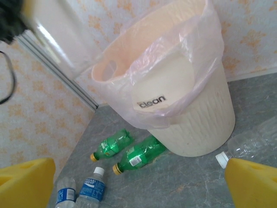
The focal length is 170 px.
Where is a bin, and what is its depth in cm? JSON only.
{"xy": [203, 126], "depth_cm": 34.6}
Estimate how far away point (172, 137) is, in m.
0.375
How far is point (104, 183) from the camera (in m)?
0.514
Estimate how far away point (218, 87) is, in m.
0.324
